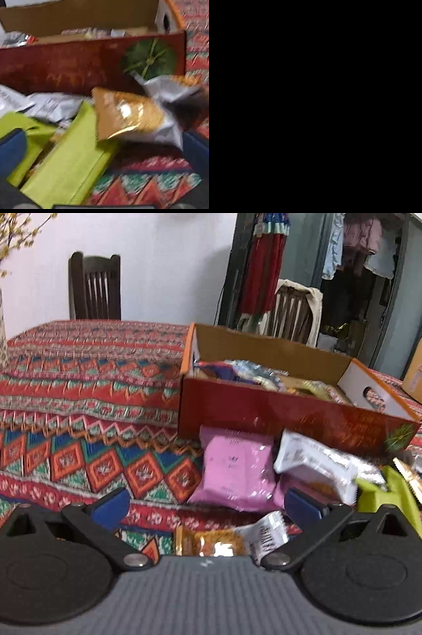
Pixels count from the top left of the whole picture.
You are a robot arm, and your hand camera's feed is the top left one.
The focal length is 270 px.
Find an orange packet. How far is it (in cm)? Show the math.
Position in the image: (130, 115)
Edge pixels: (96, 114), (177, 122)
Size in the image = sqrt((177 - 96)**2 + (122 - 114)**2) = 81 px
Physical size ~ 6.5 cm
Distance from the camera = focal length * physical size / size in the image = 270 * 6.5 / 81 = 21.7 cm
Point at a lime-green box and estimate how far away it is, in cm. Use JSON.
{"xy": [69, 162], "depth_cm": 17.3}
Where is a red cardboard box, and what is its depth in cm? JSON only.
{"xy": [51, 64], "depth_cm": 28.1}
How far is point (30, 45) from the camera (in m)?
0.272
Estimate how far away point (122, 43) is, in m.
0.263
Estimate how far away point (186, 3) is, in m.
0.604
